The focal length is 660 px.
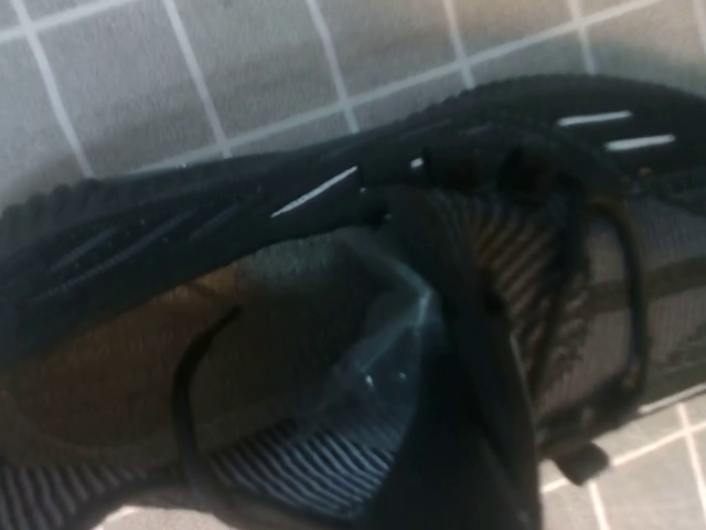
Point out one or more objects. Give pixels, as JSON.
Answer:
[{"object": "shoe", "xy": [276, 232]}]

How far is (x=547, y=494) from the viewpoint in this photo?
0.749ft

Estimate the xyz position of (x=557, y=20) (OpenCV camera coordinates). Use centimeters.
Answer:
(6.6, -7.8, 20.6)

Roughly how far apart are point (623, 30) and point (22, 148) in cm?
18.4

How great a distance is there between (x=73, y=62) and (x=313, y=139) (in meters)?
0.070

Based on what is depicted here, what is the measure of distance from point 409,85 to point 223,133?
0.190 feet

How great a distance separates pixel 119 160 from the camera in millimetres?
192

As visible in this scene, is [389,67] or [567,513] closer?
[389,67]

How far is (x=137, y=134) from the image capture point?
0.630 feet

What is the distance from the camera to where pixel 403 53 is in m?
0.201

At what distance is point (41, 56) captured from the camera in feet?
0.609

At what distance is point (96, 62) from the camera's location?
18.8cm

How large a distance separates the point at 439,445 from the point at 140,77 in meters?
0.147

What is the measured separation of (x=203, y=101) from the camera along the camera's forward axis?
7.62 inches

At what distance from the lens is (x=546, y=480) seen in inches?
8.96

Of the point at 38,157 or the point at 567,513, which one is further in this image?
the point at 567,513

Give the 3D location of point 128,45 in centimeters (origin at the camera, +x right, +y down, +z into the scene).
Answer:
(-6.1, -6.4, 18.9)
